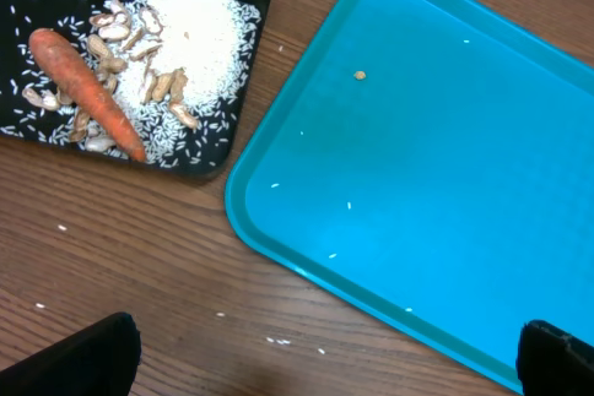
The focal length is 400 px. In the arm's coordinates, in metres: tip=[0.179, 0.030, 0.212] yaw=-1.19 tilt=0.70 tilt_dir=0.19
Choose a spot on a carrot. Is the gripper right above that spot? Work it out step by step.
Carrot: at (57, 58)
Where the gripper would land: (283, 303)
Error right in the picture ≈ -0.173 m
Error up in the picture ≈ 0.171 m
Picture right, in the arm's axes = (cos(yaw), sin(yaw)) = (cos(-1.19), sin(-1.19)) = (0.372, -0.928)
Picture up, in the arm's axes = (-sin(yaw), cos(yaw)) = (0.928, 0.372)
Move = error right × picture right + error up × picture up = -0.173 × (0.372, -0.928) + 0.171 × (0.928, 0.372) = (0.094, 0.224) m
Goal = tip + move = (0.179, 0.030) + (0.094, 0.224) = (0.273, 0.254) m
Length of the move = √(0.094² + 0.224²) = 0.243 m
Lined up (within 0.02 m)? 0.243 ≥ 0.02, so no
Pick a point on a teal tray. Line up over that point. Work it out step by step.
Teal tray: at (471, 186)
Where the gripper would land: (283, 303)
Error right in the picture ≈ 0.160 m
Error up in the picture ≈ 0.099 m
Picture right, in the arm's axes = (cos(yaw), sin(yaw)) = (cos(-1.19), sin(-1.19)) = (0.372, -0.928)
Picture up, in the arm's axes = (-sin(yaw), cos(yaw)) = (0.928, 0.372)
Move = error right × picture right + error up × picture up = 0.160 × (0.372, -0.928) + 0.099 × (0.928, 0.372) = (0.151, -0.112) m
Goal = tip + move = (0.179, 0.030) + (0.151, -0.112) = (0.330, -0.082) m
Length of the move = √(0.151² + (-0.112)²) = 0.188 m
Lined up to begin with (within 0.02 m)? 0.188 ≥ 0.02, so no
